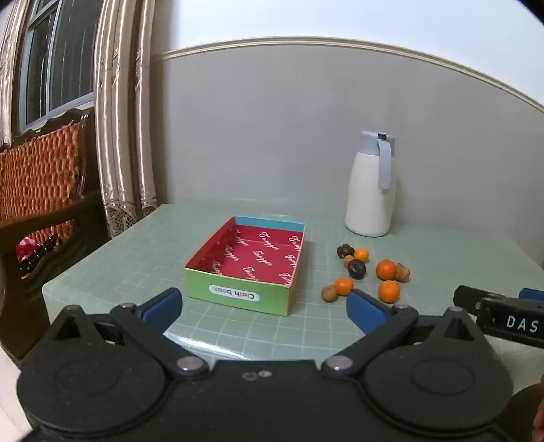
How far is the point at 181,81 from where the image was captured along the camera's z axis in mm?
699

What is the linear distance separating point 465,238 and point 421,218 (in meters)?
0.17

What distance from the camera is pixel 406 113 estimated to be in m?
0.60

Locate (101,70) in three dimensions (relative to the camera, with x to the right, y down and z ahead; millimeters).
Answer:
(-554, -531, 589)

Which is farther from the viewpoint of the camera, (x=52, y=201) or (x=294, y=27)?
(x=52, y=201)

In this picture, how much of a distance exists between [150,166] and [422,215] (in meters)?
0.90

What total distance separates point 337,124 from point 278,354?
0.62m

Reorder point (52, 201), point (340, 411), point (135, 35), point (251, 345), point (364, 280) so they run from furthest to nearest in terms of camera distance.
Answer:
point (52, 201)
point (135, 35)
point (364, 280)
point (251, 345)
point (340, 411)

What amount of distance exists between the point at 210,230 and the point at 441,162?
71.4cm

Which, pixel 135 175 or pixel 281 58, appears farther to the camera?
pixel 135 175

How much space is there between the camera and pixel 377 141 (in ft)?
1.69

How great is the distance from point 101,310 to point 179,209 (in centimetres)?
49.9

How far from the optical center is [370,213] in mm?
585

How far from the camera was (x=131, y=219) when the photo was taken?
0.75m

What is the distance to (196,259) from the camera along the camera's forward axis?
0.41m

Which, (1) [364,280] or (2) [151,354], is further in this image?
(1) [364,280]

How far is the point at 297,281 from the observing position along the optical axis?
44.1cm

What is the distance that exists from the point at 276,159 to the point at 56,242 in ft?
2.86

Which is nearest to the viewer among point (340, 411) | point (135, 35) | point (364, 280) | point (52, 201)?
point (340, 411)

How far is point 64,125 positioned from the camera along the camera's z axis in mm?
723

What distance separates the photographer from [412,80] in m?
0.56

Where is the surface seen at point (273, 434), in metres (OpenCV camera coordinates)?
(0.001, 0.039, 0.037)

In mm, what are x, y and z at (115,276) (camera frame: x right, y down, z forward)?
(-290, 92, 417)
